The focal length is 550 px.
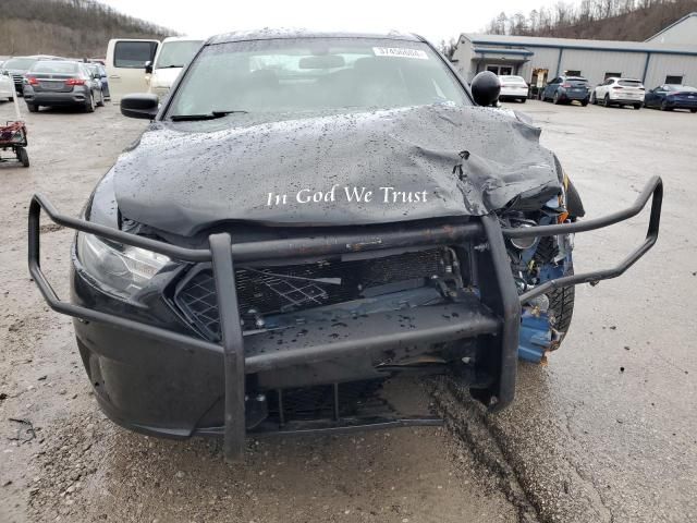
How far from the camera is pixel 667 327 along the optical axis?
11.1 ft

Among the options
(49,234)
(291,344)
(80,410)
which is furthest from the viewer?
(49,234)

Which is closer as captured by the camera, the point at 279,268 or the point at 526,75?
the point at 279,268

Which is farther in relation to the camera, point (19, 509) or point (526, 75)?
point (526, 75)

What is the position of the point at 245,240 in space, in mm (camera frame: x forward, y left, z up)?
(1681, 317, 65)

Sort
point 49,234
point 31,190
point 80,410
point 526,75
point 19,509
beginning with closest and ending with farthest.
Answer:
point 19,509 → point 80,410 → point 49,234 → point 31,190 → point 526,75

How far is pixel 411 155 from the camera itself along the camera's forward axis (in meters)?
1.97

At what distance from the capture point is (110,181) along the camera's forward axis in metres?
2.13

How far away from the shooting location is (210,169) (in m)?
1.92

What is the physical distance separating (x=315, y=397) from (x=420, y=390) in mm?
884

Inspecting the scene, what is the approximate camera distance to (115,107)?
61.5ft

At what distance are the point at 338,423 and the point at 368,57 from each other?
2.43 metres

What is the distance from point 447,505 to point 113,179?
1717mm

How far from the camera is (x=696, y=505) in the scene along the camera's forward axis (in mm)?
1983

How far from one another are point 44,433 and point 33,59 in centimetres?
2512

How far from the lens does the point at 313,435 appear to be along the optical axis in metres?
1.78

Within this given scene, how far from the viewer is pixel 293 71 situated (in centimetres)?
327

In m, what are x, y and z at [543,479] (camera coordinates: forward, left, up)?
(2.09, -0.75, -0.84)

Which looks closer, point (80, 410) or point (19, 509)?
point (19, 509)

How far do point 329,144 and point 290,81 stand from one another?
4.48 feet

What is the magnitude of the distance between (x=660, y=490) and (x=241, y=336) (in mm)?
1692

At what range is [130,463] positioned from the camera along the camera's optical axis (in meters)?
2.18

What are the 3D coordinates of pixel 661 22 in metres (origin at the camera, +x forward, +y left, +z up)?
(71.44, -41.02, 31.32)
